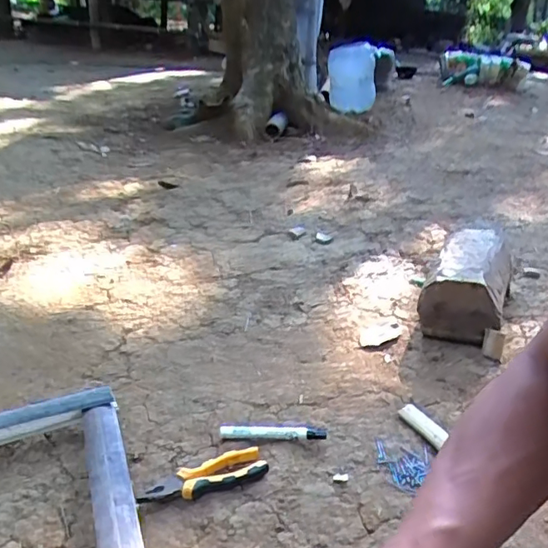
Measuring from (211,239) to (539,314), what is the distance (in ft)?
2.57

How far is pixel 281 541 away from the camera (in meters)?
0.59

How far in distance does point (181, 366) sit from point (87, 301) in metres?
0.33

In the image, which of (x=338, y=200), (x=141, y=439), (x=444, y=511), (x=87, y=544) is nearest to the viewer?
(x=444, y=511)

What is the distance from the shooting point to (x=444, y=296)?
0.91 m

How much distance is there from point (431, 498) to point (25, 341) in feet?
2.72

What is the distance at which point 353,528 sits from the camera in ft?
1.99

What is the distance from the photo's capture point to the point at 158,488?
64.7 cm

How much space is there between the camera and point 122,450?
66.6 centimetres

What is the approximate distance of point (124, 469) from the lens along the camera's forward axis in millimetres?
643

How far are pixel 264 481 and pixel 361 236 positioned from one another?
87.2 centimetres

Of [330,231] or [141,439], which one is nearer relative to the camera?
[141,439]

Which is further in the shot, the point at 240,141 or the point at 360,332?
the point at 240,141

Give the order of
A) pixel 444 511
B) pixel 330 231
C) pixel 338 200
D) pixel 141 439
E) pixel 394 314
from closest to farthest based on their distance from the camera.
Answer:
1. pixel 444 511
2. pixel 141 439
3. pixel 394 314
4. pixel 330 231
5. pixel 338 200

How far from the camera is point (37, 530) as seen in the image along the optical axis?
0.61m

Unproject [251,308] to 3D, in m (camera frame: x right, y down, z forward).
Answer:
(-0.045, 0.068, 1.077)

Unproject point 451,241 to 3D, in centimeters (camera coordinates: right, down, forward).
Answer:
(35.0, -6.5, 107.2)

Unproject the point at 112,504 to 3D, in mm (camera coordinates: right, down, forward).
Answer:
(-174, 249, 589)

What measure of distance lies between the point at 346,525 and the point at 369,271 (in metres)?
0.69

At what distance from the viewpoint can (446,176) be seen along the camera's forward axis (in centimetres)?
192.7

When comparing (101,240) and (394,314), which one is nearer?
(394,314)

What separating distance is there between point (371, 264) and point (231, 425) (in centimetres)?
61.3

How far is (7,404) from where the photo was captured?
2.758ft
